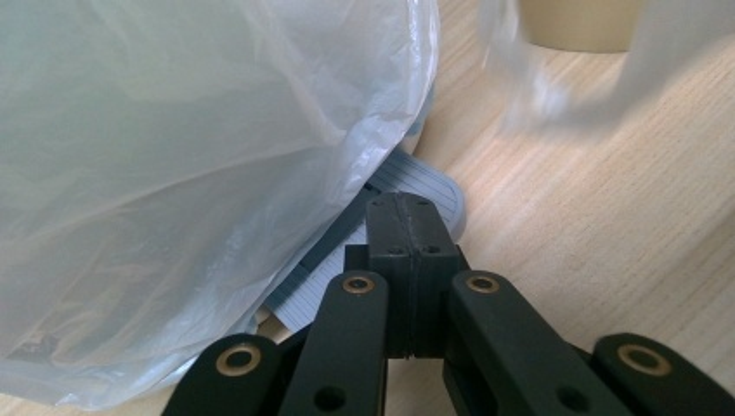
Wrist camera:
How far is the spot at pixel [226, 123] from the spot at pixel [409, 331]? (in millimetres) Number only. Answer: 50
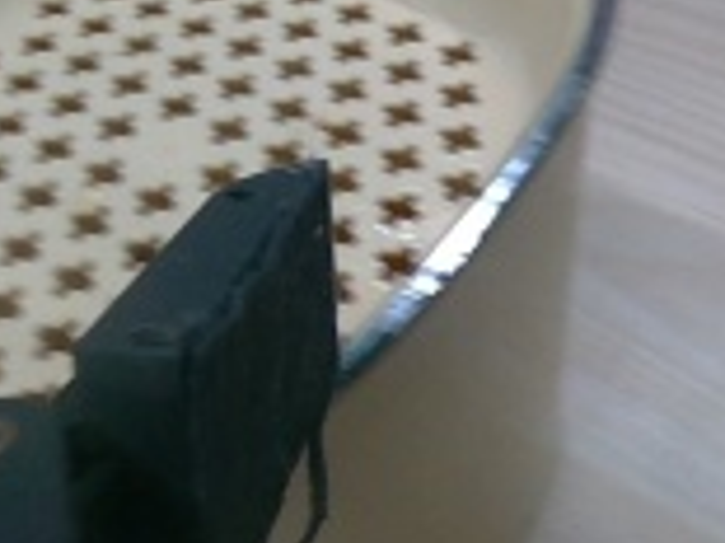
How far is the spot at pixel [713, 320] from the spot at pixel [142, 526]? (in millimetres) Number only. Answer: 220
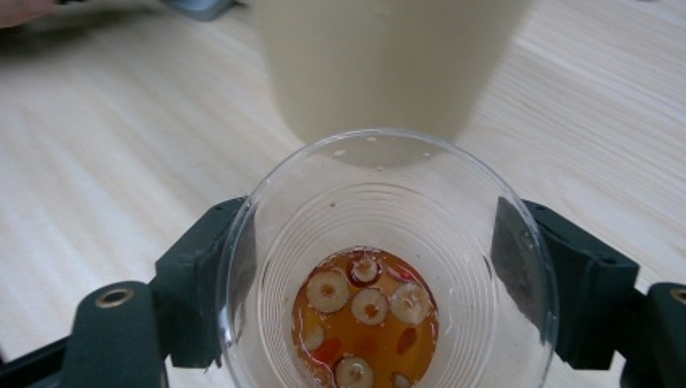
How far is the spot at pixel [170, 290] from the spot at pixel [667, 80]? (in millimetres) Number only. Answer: 350
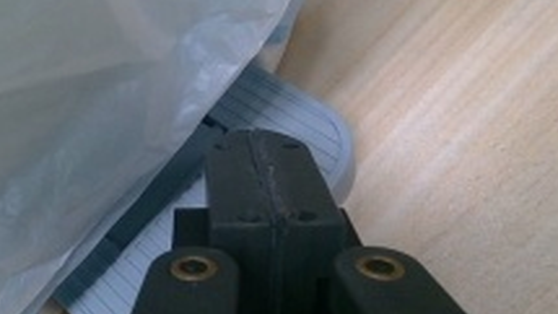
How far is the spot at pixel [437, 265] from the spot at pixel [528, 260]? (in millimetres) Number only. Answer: 15
